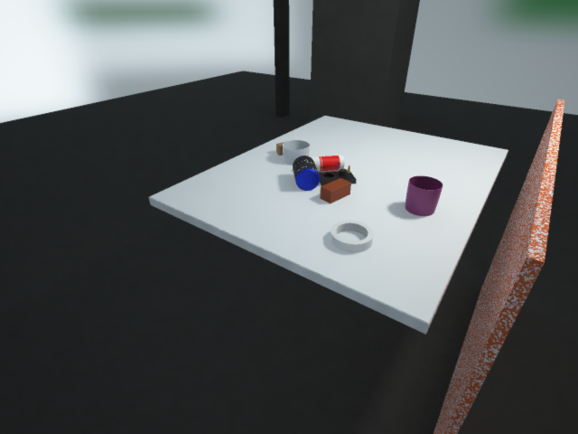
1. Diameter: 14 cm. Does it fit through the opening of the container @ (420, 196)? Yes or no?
no
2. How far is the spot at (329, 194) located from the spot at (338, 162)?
22 cm
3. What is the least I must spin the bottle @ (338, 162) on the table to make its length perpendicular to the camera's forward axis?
9 degrees
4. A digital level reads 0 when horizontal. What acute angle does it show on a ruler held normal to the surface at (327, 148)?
90 degrees
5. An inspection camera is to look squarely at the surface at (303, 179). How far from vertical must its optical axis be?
90 degrees
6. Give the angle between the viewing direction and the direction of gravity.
58 degrees
